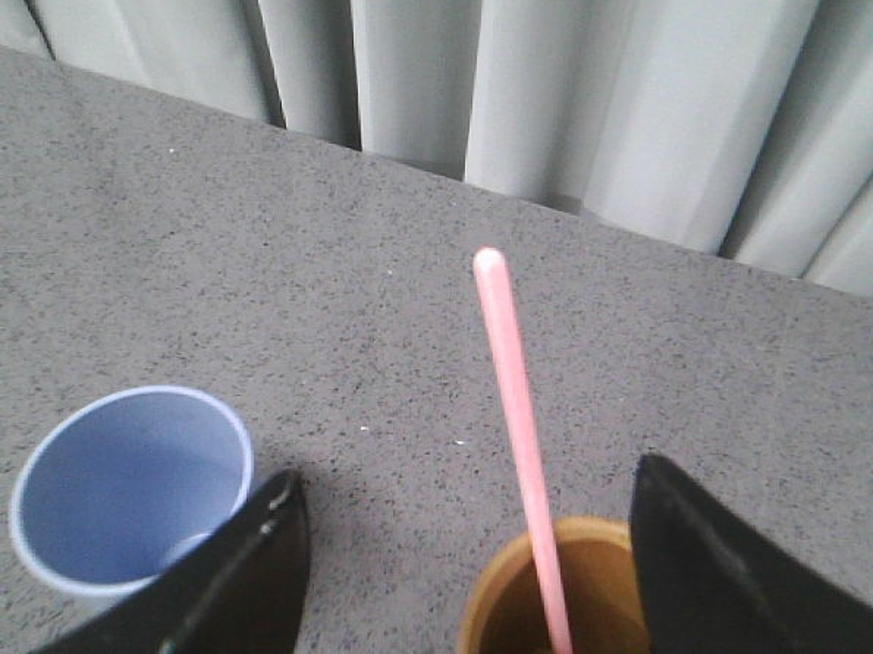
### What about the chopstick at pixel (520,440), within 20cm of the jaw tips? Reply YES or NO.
YES

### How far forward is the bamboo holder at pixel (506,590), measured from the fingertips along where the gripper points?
8.0cm

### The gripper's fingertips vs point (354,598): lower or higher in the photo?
higher

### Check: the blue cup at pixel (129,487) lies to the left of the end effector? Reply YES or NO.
YES

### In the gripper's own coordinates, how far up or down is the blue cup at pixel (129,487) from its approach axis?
9.3cm down

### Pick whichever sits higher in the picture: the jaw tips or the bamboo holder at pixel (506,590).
the jaw tips

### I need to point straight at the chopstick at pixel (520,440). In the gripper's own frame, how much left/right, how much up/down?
1.2cm right and 3.2cm down

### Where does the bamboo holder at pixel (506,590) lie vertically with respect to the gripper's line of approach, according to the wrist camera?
8.4cm down

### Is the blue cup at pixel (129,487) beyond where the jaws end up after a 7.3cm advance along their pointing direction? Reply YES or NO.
YES

